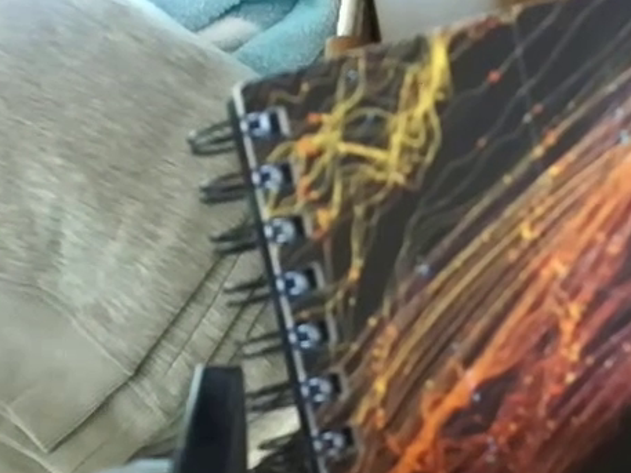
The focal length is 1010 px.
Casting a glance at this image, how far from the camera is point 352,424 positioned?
0.512 feet

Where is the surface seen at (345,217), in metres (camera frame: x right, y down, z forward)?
(0.005, -0.003, 0.157)

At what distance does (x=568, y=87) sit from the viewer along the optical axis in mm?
152

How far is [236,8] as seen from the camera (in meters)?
0.614

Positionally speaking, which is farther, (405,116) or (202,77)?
(202,77)

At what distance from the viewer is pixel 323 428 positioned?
0.157 m

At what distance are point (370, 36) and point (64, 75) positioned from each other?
164mm

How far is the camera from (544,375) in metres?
0.151

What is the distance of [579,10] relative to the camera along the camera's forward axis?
0.500 feet

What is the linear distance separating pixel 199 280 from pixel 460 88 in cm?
38.7

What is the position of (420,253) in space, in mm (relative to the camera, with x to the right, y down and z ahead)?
(16, 3, 155)

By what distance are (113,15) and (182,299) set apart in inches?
6.20

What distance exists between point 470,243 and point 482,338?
0.015 m

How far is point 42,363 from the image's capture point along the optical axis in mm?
535

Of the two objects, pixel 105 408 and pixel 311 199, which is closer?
pixel 311 199

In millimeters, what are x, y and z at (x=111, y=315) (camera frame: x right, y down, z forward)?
(-107, 42, 531)

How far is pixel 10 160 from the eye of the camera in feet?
1.745

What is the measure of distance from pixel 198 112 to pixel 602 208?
415mm

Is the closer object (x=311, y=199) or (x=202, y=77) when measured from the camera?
(x=311, y=199)

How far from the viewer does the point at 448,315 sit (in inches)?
6.06

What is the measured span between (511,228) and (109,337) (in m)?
0.405
